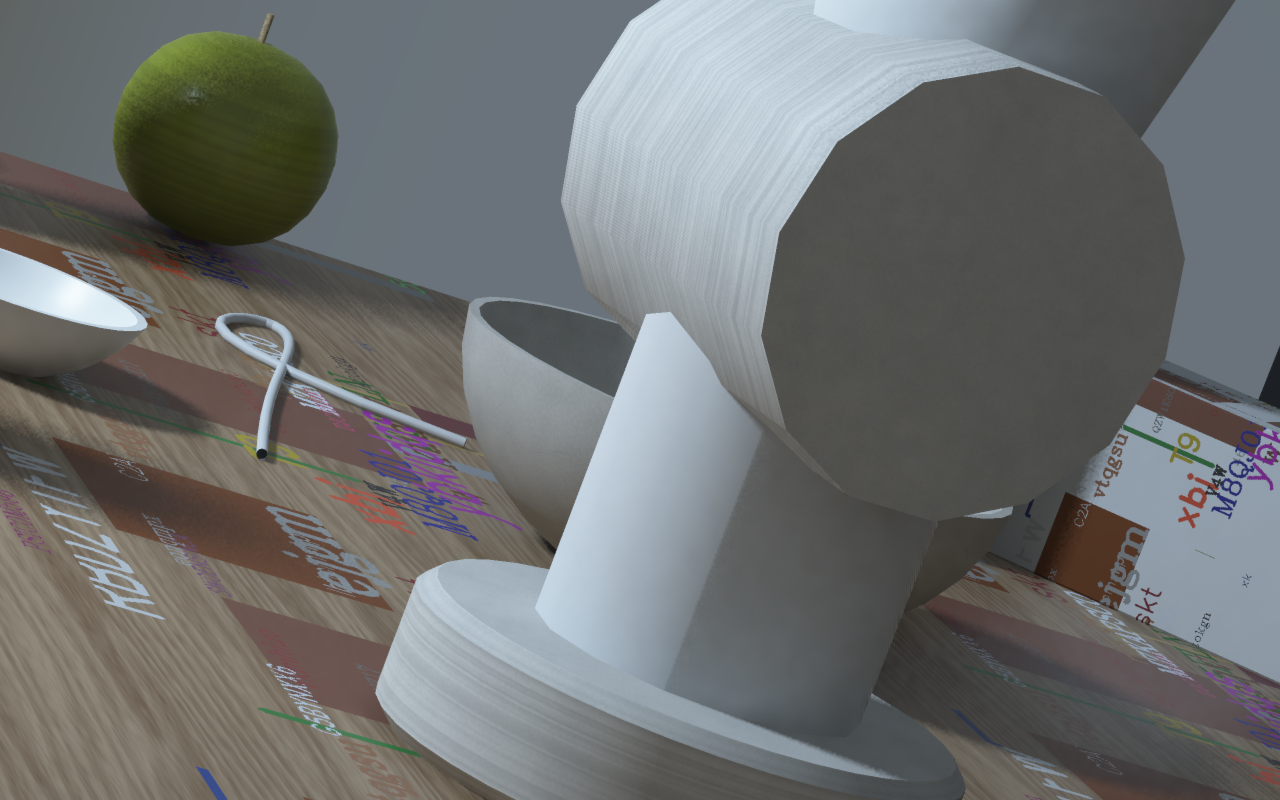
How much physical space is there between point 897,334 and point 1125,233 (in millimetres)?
59

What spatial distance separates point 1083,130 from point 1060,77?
0.047ft

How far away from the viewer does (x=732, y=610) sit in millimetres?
1267

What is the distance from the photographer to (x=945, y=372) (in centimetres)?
124.6

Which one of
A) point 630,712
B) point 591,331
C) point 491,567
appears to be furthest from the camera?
point 591,331

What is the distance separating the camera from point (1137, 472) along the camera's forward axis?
72.45 inches

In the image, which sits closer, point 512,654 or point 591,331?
point 512,654

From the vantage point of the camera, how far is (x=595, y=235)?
1309 mm

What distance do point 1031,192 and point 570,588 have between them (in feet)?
0.474

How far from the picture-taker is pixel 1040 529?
1854 mm

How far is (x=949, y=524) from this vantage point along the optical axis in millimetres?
1536

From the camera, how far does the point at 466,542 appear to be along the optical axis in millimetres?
1546

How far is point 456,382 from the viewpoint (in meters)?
1.801

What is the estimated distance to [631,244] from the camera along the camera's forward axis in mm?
1287

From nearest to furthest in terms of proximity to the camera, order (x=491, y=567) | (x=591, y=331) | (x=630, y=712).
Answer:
1. (x=630, y=712)
2. (x=491, y=567)
3. (x=591, y=331)

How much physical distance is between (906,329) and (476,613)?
0.402 ft

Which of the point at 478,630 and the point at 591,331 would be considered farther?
the point at 591,331

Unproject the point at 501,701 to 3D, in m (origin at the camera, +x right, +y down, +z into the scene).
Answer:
(-0.031, 0.068, 1.256)

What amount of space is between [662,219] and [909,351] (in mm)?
70

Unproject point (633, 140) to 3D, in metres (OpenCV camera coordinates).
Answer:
(-0.002, -0.060, 1.288)

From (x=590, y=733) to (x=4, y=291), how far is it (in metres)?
0.394

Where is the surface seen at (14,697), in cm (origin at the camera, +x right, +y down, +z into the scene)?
(-13.4, 6.4, 119.2)
